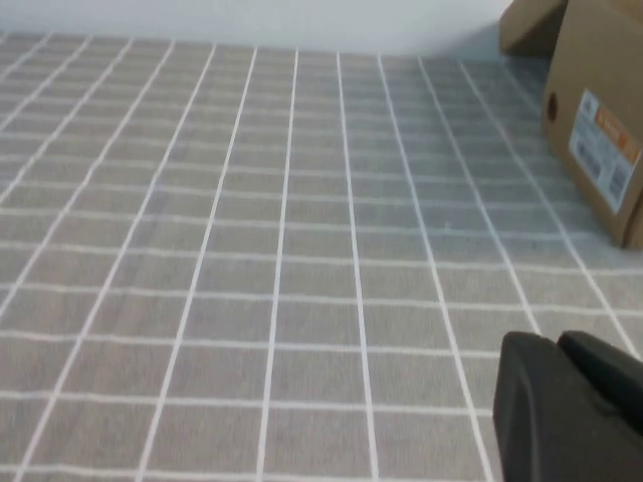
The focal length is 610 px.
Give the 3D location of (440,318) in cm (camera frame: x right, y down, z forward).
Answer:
(6.8, 3.6, 33.9)

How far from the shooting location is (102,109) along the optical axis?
21.28 inches

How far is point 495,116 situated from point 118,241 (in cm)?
37.0

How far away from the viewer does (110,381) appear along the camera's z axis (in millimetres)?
291

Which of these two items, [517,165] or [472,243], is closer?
[472,243]

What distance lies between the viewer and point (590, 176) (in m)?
0.446

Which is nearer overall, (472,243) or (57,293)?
(57,293)

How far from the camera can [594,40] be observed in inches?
17.94

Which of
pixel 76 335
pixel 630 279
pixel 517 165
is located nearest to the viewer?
pixel 76 335

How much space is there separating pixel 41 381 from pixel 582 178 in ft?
1.269

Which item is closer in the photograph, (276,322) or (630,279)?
(276,322)

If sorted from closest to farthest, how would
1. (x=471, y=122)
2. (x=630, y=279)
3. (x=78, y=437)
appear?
1. (x=78, y=437)
2. (x=630, y=279)
3. (x=471, y=122)

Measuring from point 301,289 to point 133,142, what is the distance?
22.6cm

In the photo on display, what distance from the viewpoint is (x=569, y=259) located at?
39.2cm

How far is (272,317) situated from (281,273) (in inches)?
1.57

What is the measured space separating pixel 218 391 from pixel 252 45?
1.695 ft

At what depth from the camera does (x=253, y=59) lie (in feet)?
2.194

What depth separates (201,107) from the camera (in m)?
0.556

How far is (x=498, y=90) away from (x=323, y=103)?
0.190 meters

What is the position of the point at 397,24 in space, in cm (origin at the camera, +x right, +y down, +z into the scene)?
(8.9, -26.0, 69.1)

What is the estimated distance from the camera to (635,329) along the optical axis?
1.117 ft

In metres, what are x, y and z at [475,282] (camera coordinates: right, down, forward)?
(0.095, 0.017, 0.367)

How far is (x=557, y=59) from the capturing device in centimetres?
52.3
